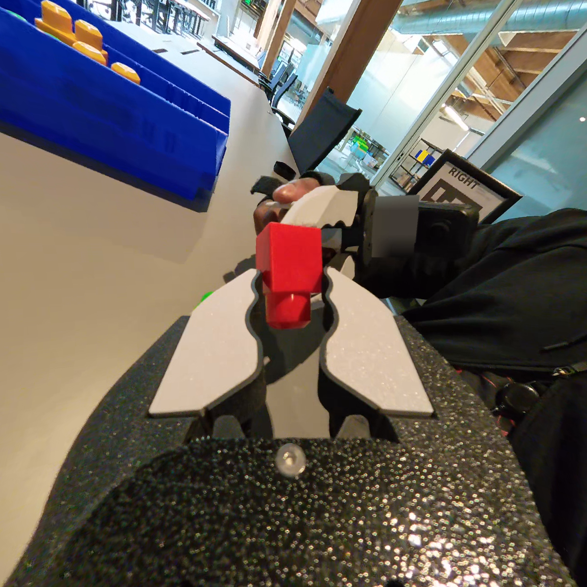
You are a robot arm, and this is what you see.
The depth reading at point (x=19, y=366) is 0.14 metres.
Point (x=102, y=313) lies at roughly 0.18 metres from the camera.
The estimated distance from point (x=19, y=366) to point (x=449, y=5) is 5.94 metres.
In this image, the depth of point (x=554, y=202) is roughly 1.50 metres.
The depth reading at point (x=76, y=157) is 0.29 metres.
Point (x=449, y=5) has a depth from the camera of 3.57 metres.
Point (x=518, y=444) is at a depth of 0.23 metres.
